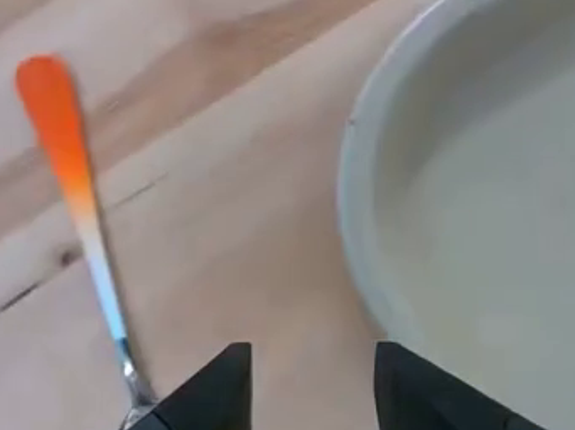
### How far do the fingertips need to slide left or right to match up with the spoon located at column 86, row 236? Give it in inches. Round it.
3 inches to the left

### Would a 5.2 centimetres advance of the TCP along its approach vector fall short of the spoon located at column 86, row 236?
yes

